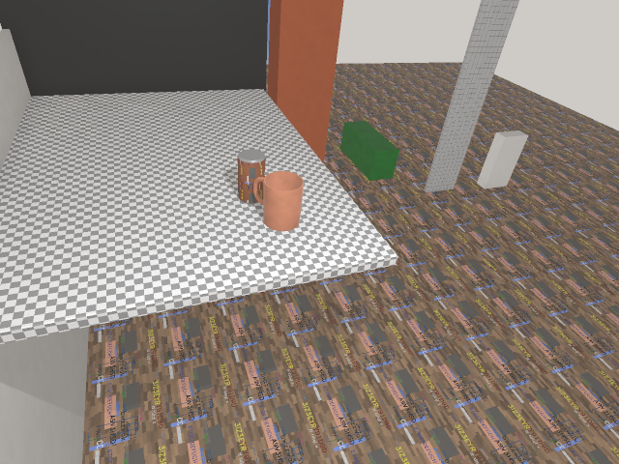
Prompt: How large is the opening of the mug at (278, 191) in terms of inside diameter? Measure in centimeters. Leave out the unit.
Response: 9

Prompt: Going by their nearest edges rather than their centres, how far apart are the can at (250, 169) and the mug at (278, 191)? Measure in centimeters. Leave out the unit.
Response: 1

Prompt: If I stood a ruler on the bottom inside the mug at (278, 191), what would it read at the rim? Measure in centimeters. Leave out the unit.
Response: 11

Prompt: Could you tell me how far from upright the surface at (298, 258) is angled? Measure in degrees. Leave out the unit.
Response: 90

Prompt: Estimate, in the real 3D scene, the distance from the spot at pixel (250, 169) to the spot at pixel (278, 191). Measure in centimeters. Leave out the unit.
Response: 12

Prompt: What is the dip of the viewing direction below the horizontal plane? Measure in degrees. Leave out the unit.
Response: 37

